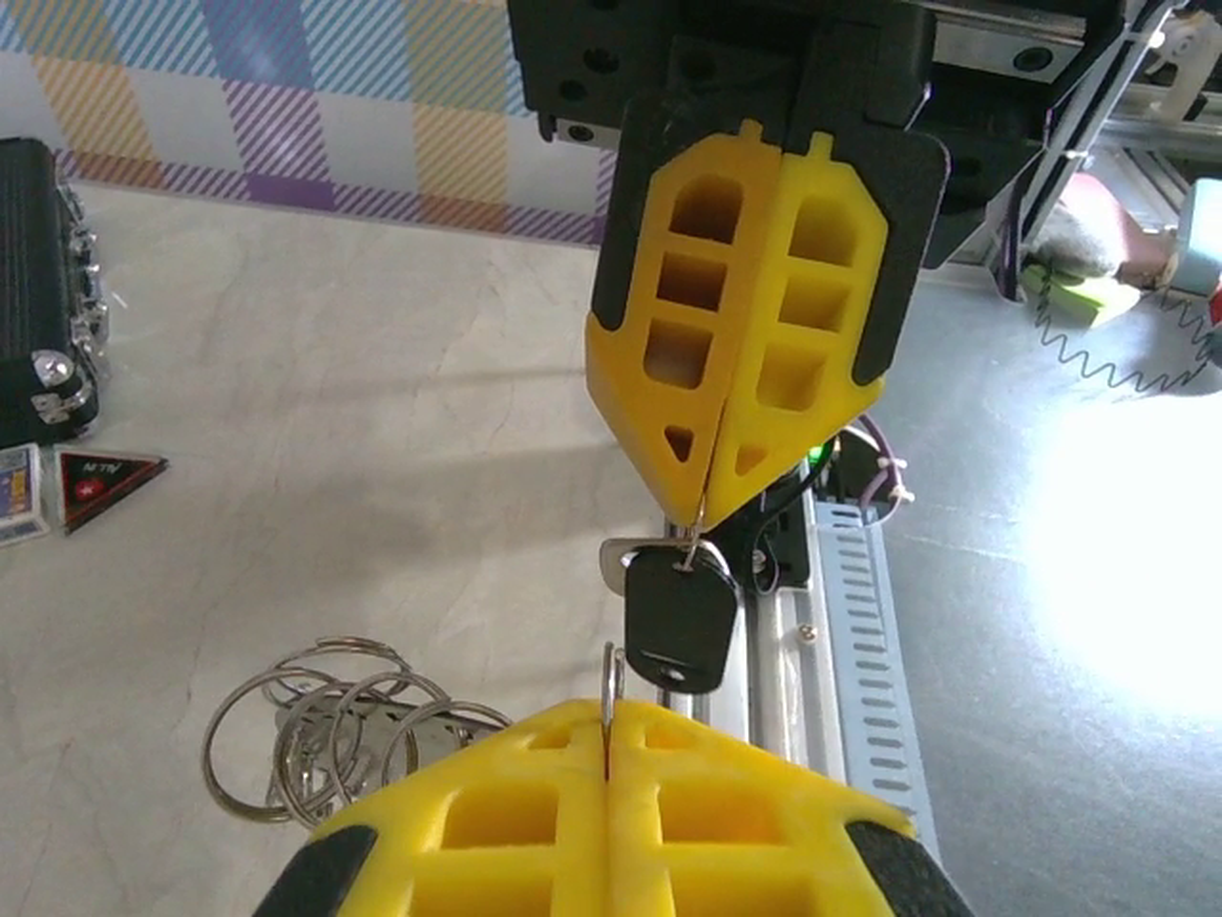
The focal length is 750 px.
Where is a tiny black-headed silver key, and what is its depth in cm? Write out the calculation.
Position in the image: (680, 612)
Edge pixels: (627, 618), (736, 618)
Size in pixels = 736 − 627 = 109 px
Real size ≈ 2.0 cm
Distance from the camera = focal length × real size ÷ size in pixels = 750 × 2.0 ÷ 109 = 13.8 cm
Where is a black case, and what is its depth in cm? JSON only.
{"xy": [52, 306], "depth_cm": 46.2}
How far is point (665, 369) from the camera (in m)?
0.127
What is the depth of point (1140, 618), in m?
0.454
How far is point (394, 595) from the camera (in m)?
0.423
